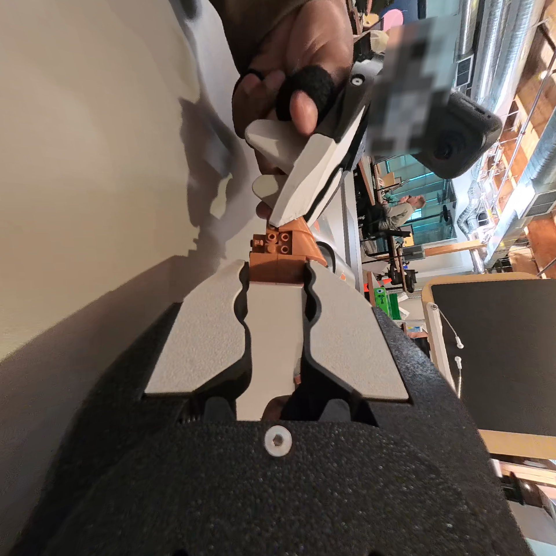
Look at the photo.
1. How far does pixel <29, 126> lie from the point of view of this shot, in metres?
0.097m
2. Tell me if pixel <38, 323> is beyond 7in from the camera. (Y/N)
N
